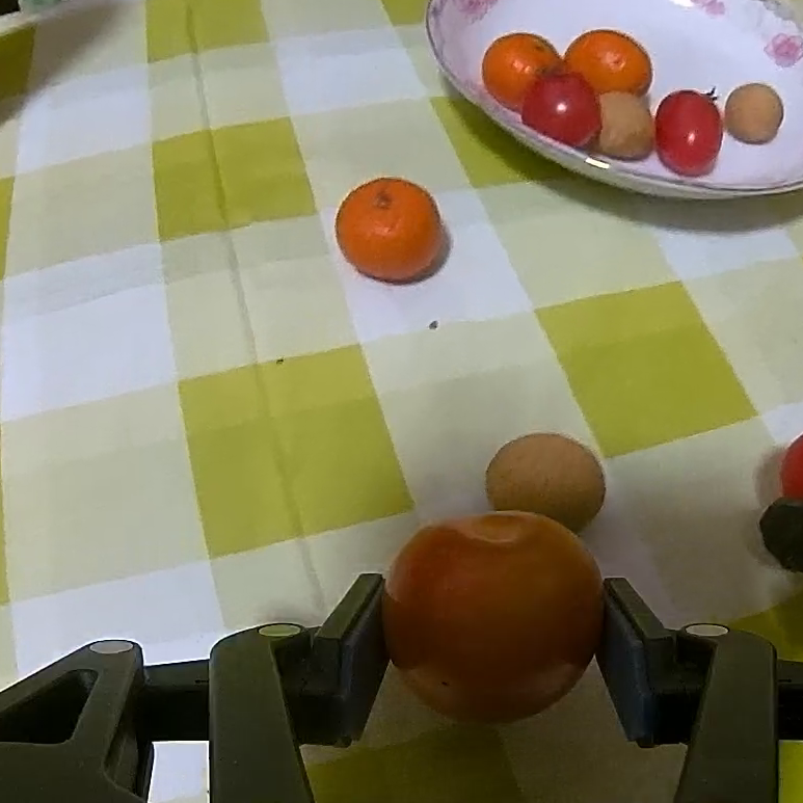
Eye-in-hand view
Question: If the arm adds an item to the right end of the row formed by the tangerine at pixel (387, 228) and the brown round fruit at pixel (543, 471), which one does it go next to, the tangerine at pixel (387, 228) or the brown round fruit at pixel (543, 471)?
Answer: the brown round fruit

Question: To stop the tangerine at pixel (387, 228) from being pushed sideways into the brown round fruit at pixel (543, 471), which side of the tangerine at pixel (387, 228) should a stopper go on, left or right, as the camera sees it?
Answer: right

Question: Suppose we store range-from-camera for the brown round fruit at pixel (543, 471) and the large orange-red tomato at pixel (498, 597). Which gets the minimum of the two ranges, the large orange-red tomato at pixel (498, 597) or the brown round fruit at pixel (543, 471)?
Answer: the large orange-red tomato

Question: If the robot kept only the right half of the image, would the flowered plate at pixel (711, 30) still be visible?
Answer: yes

Question: If you index the photo as a matrix with rows counted from the top, does the tangerine at pixel (387, 228) sit in a later row than the brown round fruit at pixel (543, 471)?
Answer: no

